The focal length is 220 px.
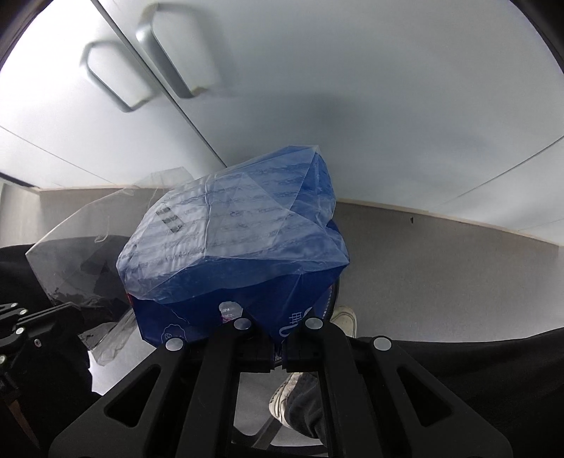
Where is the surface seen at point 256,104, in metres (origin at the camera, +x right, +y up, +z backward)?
(-0.023, 0.115, -0.172)

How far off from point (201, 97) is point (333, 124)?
12.6cm

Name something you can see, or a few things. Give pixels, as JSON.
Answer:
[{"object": "clear bag", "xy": [88, 247]}, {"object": "crumpled blue plastic wrapper", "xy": [229, 240]}]

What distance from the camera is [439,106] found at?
0.12 m

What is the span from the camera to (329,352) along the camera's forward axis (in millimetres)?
63

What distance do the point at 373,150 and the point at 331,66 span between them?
0.13 metres

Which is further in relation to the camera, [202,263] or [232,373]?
[202,263]

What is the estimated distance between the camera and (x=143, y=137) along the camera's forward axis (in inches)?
8.11

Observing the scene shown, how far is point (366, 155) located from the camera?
9.23 inches

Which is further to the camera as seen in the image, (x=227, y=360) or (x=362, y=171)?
(x=362, y=171)

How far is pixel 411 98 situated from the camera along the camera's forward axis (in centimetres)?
12.7

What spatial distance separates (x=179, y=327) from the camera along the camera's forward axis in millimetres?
95

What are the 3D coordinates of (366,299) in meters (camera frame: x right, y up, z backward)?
(0.186, -0.152, -0.429)

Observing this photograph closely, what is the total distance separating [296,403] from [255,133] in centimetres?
34.1

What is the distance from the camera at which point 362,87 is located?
133 mm

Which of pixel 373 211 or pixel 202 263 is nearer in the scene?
pixel 202 263

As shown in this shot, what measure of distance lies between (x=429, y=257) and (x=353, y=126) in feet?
1.40

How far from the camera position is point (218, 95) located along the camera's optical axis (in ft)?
0.50
